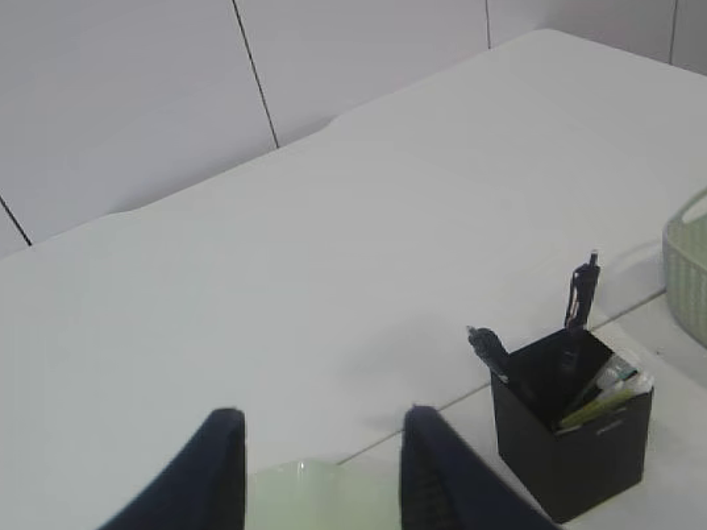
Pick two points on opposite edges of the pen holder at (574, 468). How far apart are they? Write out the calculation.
Physical size ~ 12.6 cm
Opposite edges: (517, 351), (628, 487)
Apparent size = sqrt((628 - 517)**2 + (487 - 351)**2) = 176 px
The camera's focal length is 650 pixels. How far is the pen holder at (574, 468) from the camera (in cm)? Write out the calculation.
Depth = focal length * physical size / apparent size = 650 * 12.6 / 176 = 46.5 cm
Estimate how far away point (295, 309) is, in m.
0.720
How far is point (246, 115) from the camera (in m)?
1.005
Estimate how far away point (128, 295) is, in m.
0.820
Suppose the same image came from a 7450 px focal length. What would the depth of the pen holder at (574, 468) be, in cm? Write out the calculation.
Depth = focal length * physical size / apparent size = 7450 * 12.6 / 176 = 533.4 cm
